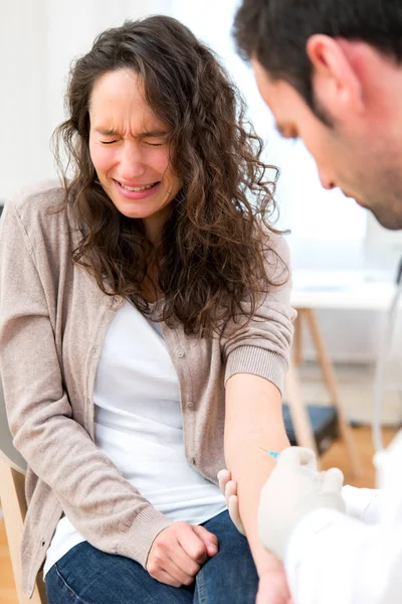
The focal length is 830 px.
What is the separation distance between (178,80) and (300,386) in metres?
2.37

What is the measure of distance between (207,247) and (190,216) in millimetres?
60

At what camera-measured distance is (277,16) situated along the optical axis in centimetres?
78

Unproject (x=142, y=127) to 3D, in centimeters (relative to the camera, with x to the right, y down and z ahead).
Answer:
(-9, -26, 125)

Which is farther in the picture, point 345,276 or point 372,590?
point 345,276

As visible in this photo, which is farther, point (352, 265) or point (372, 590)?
point (352, 265)

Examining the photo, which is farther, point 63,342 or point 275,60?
point 63,342

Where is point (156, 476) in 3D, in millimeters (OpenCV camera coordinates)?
(-69, 268, 1278)

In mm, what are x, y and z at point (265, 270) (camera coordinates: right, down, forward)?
(109, -53, 1397)

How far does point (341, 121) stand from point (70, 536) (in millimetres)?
762

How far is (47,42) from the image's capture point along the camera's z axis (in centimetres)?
329

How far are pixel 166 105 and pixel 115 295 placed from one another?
31 centimetres

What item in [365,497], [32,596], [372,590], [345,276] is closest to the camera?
[372,590]

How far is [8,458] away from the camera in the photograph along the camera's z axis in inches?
52.4

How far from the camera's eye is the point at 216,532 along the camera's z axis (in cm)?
120

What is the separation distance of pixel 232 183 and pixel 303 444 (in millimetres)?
1262

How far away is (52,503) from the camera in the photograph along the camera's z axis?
4.21 feet

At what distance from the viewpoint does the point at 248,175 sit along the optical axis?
4.64 feet

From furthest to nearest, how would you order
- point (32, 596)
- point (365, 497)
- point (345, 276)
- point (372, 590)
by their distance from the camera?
point (345, 276) → point (32, 596) → point (365, 497) → point (372, 590)

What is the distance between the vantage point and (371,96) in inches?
29.7

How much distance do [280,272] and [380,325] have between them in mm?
2029

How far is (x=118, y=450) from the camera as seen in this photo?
4.26 feet

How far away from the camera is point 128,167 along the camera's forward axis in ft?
4.12
